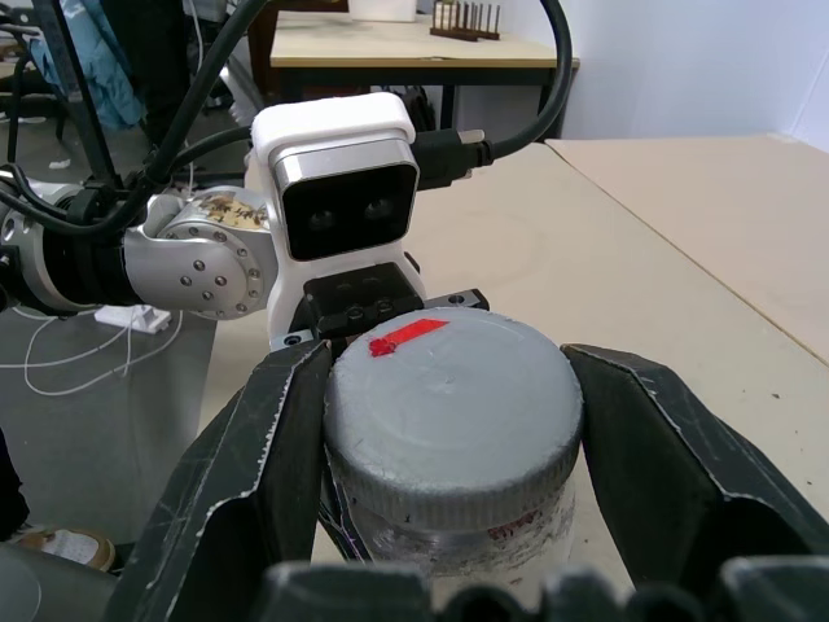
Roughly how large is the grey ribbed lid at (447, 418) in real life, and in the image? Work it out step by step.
Real span ≈ 4.3 cm
Edges: (325, 418), (579, 418)
Apparent span = 579 − 325 = 254 px
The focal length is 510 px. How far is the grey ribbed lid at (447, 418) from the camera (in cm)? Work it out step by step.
Distance = focal length × real span ÷ apparent span = 510 × 4.3 ÷ 254 = 8.6 cm
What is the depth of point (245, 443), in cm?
6.4
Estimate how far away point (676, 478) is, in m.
0.064
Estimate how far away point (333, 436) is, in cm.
8.6
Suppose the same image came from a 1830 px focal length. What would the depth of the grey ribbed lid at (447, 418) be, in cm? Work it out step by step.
Distance = focal length × real span ÷ apparent span = 1830 × 4.3 ÷ 254 = 31.0 cm
